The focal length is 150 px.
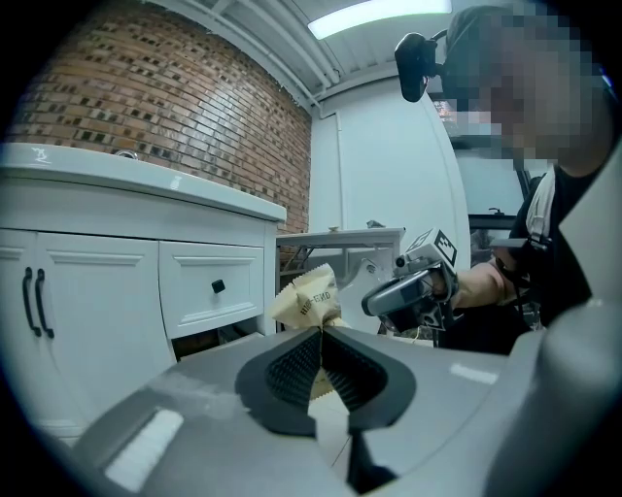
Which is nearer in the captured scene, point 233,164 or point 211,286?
point 211,286

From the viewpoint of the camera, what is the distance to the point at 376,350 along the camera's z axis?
65 mm

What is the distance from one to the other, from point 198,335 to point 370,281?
0.976m

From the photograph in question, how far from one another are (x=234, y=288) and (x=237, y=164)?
88.1cm

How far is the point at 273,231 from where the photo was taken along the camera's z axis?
19.76 inches

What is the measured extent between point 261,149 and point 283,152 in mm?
260

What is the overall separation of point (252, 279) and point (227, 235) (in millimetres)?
151

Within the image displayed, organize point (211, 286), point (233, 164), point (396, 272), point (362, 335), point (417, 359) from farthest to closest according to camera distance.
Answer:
point (233, 164) > point (211, 286) > point (396, 272) > point (362, 335) > point (417, 359)

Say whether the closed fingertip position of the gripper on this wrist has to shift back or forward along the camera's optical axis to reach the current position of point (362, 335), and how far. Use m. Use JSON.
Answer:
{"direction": "back", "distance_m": 0.020}

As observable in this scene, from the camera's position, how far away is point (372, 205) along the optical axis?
1168 millimetres

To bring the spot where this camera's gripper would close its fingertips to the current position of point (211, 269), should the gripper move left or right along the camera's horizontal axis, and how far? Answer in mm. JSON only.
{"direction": "left", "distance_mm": 269}

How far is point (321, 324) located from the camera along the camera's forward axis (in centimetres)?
11.0

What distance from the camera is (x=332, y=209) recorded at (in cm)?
137.2

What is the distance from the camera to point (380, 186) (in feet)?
3.726

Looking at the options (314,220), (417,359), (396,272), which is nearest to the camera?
(417,359)

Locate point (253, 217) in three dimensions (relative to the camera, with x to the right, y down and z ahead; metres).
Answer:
(-0.191, -0.102, 0.438)

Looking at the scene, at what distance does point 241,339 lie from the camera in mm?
405

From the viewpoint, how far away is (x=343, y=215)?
1.294m

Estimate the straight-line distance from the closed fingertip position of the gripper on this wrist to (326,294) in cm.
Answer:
1.9

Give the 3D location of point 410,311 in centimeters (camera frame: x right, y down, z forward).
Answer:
(15.6, 9.9, 20.3)

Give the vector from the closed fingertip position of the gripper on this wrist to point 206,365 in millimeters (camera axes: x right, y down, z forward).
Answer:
(-62, 5, -57)

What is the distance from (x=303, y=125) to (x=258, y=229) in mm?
1764

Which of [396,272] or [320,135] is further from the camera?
[320,135]

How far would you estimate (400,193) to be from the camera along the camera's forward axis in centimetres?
104.4

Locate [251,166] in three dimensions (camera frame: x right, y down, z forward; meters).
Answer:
(-0.456, -0.612, 0.939)

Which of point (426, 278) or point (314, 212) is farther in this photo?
point (314, 212)

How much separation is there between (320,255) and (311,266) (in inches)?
5.32
